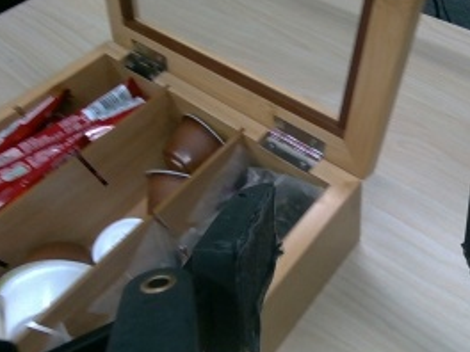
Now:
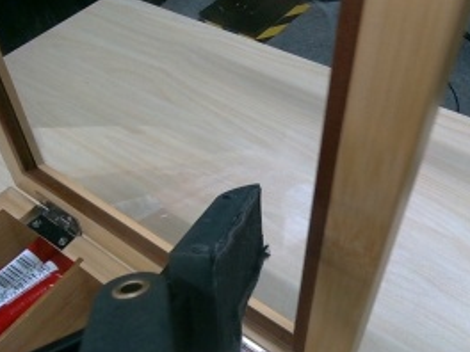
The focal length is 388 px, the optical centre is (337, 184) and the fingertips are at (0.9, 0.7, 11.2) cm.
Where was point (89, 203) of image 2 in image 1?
[177, 42]
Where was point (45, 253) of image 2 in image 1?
[135, 91]
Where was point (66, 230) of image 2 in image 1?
[155, 69]
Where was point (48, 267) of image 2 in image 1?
[137, 100]
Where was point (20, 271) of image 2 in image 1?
[118, 99]
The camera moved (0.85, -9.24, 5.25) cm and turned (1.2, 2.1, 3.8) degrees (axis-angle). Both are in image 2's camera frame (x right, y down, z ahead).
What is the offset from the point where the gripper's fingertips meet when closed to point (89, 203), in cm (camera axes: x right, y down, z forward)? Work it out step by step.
In image 1: (177, 42)
Lens distortion: small
Corrected for the turn = (177, 42) rotated by (-1.2, -2.1, -3.8) degrees = (152, 60)
Shift in y = 60 - 203 = -143 px
Pixels from centre = 60 - 184 = -124 px
Depth = (focal length * move down - pixels from centre * move ahead) / shift = (388 * (-9.24) - (-124) * 5.25) / (-143) = (-3585.12 - (-651)) / (-143) = -2934.12 / (-143) = 20.5 cm
Right of the camera = (x - centre x) * depth / focal length = (89 - 337) * 20.5 / 388 = -13.1 cm
Down from the camera = (y - centre y) * depth / focal length = (203 - 184) * 20.5 / 388 = 1.0 cm
Offset = (right, down, depth) - fingertips = (-13.1, 1.0, 20.5) - (0.9, 0.7, 11.2) = (-14.0, 0.3, 9.3) cm
If I closed now, would that point be between the fingertips? no
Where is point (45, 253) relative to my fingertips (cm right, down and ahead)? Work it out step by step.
In image 1: (135, 91)
Lens distortion: small
Corrected for the turn = (135, 91) rotated by (-1.2, -2.1, -3.8) degrees = (112, 112)
Shift in y = 112 - 253 = -141 px
Pixels from centre = 112 - 184 = -72 px
Depth = (focal length * move down - pixels from centre * move ahead) / shift = (388 * (-9.24) - (-72) * 5.25) / (-141) = (-3585.12 - (-378)) / (-141) = -3207.12 / (-141) = 22.7 cm
Right of the camera ≈ -17.3 cm
Down from the camera ≈ 4.1 cm
Offset = (right, down, depth) - fingertips = (-17.3, 4.1, 22.7) - (0.9, 0.7, 11.2) = (-18.2, 3.4, 11.5) cm
If I closed now, would that point be between the fingertips? no
